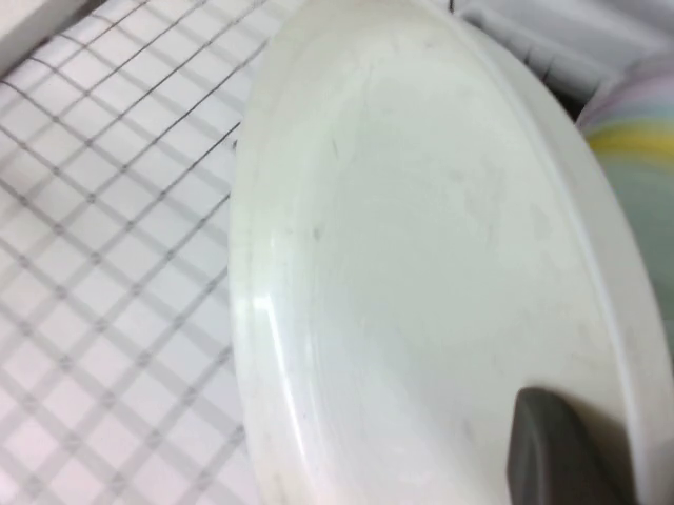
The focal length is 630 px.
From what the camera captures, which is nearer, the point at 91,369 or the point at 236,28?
the point at 91,369

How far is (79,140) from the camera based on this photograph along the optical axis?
2.054 ft

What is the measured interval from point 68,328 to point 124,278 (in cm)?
6.1

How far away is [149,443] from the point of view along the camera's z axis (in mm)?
488

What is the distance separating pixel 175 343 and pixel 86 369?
2.88 inches

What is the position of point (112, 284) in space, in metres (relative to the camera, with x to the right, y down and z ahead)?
(-0.187, 0.021, 0.554)

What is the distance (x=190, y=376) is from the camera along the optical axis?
509 millimetres

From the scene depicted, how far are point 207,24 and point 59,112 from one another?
179mm

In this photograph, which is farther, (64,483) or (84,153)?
(84,153)

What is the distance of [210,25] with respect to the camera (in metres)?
0.68

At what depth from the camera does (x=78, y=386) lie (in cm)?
51.4

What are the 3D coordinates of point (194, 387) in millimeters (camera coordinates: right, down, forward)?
(-106, 101, 505)

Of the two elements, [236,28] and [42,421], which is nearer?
[42,421]

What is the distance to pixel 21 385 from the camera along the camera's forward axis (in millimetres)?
520

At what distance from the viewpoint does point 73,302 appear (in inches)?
21.59

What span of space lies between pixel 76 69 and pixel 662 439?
2.263 ft

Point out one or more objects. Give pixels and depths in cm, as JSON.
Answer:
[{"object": "white gridded table", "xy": [96, 210], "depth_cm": 58.9}]

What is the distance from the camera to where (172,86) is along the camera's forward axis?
25.58 inches
